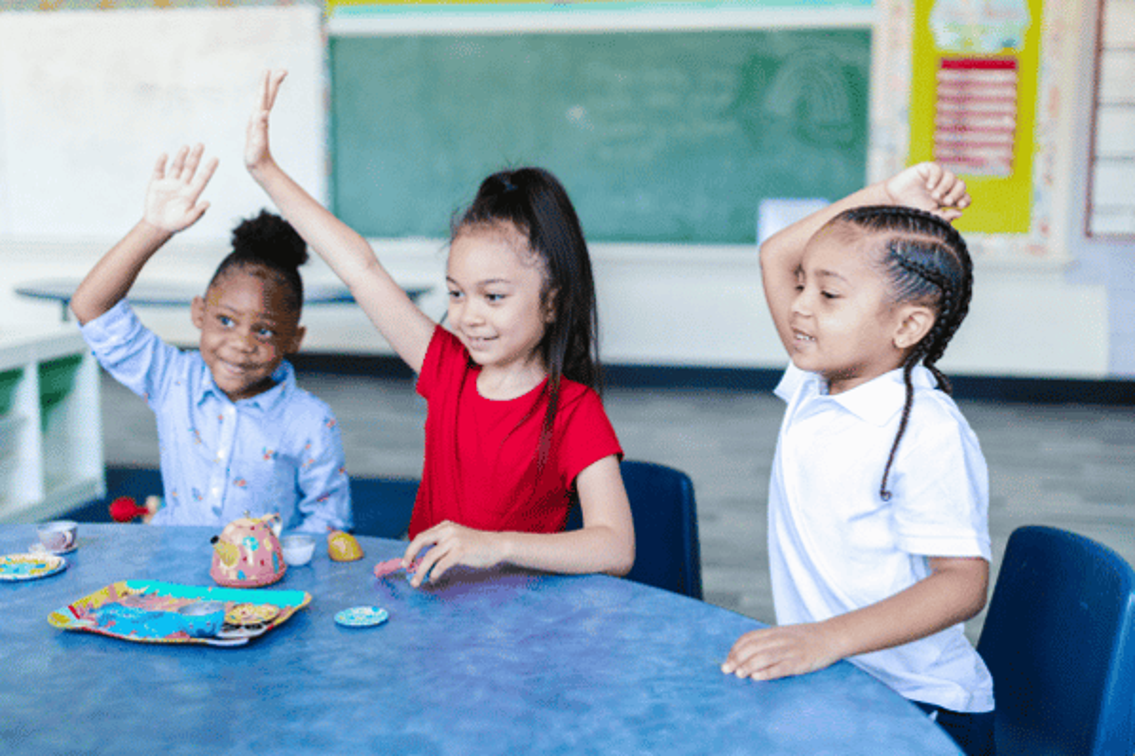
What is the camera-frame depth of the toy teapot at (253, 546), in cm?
94.4
